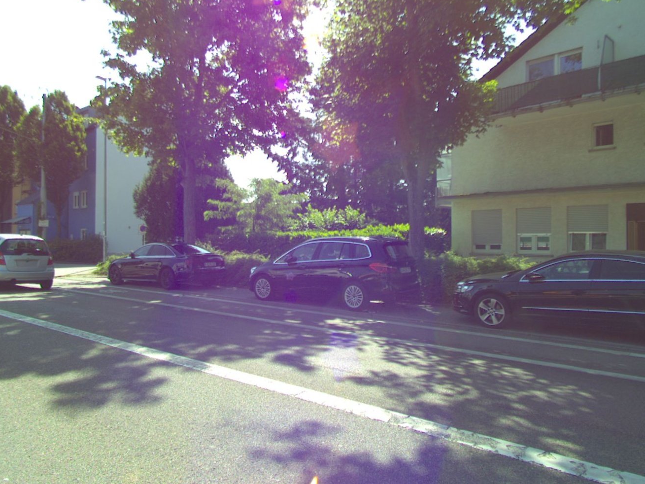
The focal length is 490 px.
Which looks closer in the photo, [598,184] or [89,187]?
[598,184]

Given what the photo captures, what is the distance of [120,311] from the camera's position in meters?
9.97

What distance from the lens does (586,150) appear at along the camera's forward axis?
1761 cm

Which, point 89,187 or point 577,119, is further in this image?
point 89,187

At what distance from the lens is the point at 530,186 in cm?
1896

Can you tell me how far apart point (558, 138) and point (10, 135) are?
122ft

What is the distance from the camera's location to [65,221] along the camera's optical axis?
35.8 m

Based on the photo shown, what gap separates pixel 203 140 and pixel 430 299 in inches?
437

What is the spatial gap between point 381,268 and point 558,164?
1095cm

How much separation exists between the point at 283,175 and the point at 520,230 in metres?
20.5

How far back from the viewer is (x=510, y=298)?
8.98m

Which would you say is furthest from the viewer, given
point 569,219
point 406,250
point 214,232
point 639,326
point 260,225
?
point 214,232

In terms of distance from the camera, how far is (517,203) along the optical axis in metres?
19.3

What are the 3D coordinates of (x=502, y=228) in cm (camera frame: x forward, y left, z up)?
(1974, -694, 50)

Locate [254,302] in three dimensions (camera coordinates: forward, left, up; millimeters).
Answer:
(12587, 1755, -1523)

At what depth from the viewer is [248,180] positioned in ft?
74.2

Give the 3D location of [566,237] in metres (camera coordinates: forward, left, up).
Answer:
(18.12, -8.56, 0.16)

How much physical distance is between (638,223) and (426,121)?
896 centimetres

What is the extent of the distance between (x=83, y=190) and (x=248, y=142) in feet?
69.1

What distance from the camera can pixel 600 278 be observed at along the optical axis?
8264 mm

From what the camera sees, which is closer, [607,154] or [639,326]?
[639,326]

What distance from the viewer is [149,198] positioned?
81.8ft

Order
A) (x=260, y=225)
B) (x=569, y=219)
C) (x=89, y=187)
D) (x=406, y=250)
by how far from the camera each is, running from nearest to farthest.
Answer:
(x=406, y=250) → (x=569, y=219) → (x=260, y=225) → (x=89, y=187)
